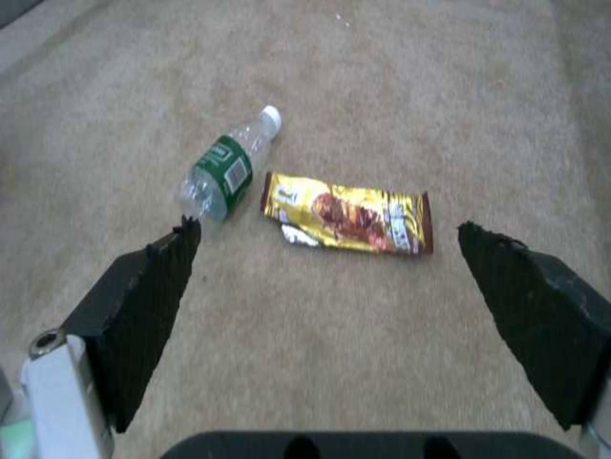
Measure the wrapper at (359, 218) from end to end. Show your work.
True size ≈ 20.8 cm
Edge pixels: (260, 205), (432, 228)
Apparent size = √((432 - 260)² + (228 - 205)²) = 174 px
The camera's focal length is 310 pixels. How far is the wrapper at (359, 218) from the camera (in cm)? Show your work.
Distance from the camera = focal length · true size / apparent size = 310 · 20.8 / 174 = 37.1 cm
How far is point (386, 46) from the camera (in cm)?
59.9
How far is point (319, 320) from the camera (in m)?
0.33
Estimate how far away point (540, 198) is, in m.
0.40
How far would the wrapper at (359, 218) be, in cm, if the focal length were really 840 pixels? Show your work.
Distance from the camera = focal length · true size / apparent size = 840 · 20.8 / 174 = 100.4 cm
